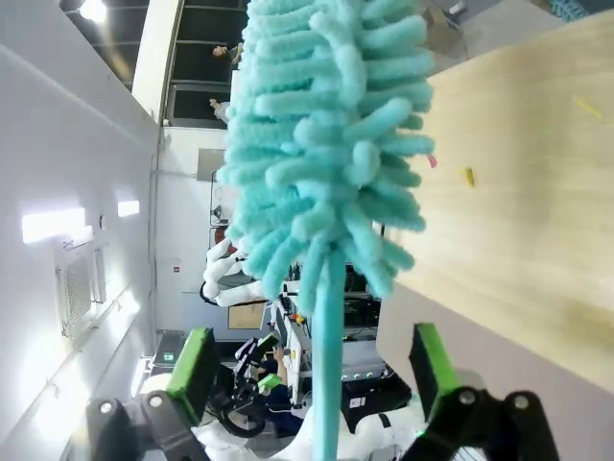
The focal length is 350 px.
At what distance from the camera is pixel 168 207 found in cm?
565.5

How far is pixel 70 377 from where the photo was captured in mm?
2167

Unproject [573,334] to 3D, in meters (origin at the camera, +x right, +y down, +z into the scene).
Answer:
(0.144, 0.052, 0.142)

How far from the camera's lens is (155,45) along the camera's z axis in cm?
479.2

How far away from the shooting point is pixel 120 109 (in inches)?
130.29

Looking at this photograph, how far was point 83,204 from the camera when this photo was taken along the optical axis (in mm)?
2674

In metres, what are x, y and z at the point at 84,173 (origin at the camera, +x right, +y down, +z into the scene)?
(-1.982, -0.574, 2.625)

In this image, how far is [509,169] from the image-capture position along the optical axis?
19.5 cm

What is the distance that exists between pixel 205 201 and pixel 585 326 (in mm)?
5996

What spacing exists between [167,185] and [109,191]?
7.313 ft

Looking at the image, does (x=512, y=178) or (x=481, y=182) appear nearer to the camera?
(x=512, y=178)

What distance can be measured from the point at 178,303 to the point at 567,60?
655.1 cm

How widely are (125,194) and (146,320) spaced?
242.5 cm

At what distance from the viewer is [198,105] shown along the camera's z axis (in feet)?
17.596

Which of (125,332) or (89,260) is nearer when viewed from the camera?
(89,260)

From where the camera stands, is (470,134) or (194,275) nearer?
(470,134)

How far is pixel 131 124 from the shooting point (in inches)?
150.23

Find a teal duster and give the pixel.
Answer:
(322, 144)
